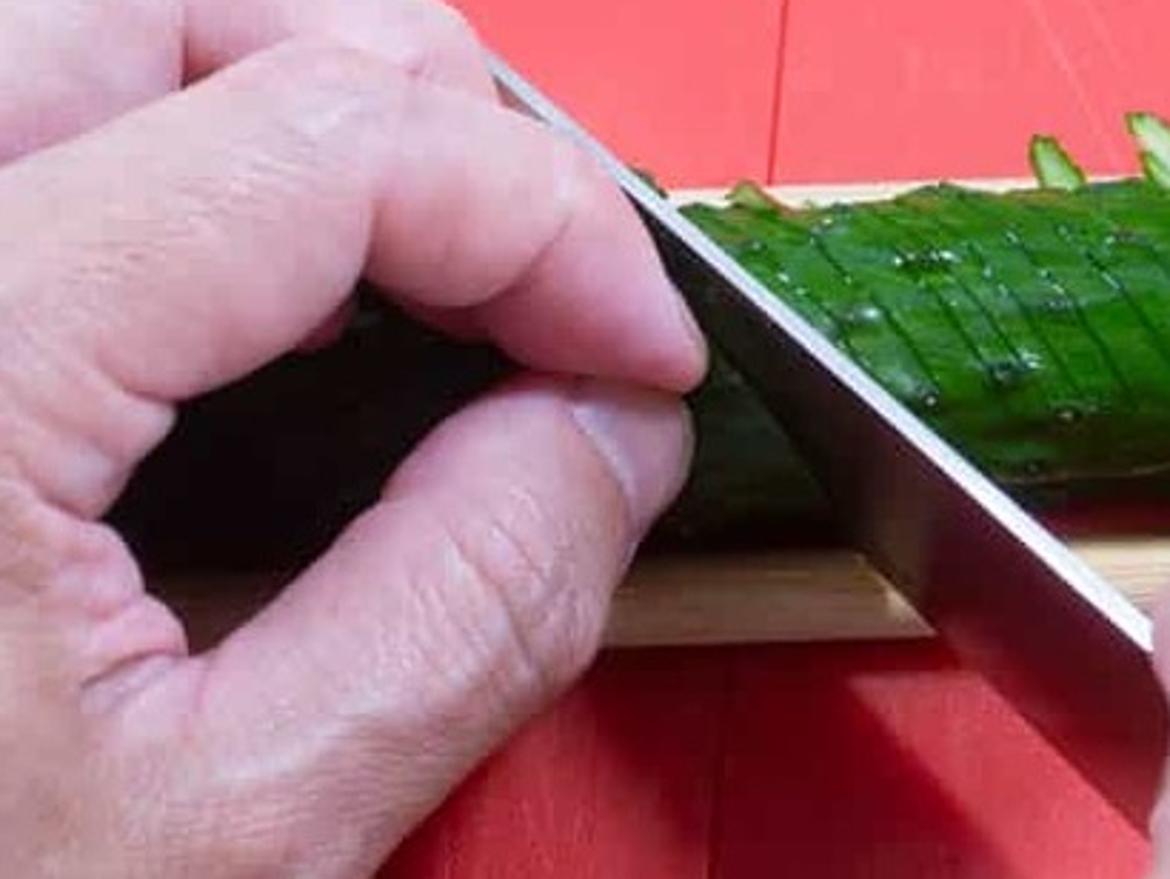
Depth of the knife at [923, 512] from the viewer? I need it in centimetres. 31.5 cm
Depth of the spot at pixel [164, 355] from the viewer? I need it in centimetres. 27.9 cm
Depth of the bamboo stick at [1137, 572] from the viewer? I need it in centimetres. 35.0 cm
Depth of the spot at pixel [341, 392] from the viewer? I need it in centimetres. 33.6 cm
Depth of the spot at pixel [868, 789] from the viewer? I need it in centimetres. 35.2 cm
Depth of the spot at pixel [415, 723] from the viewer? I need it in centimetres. 29.1 cm
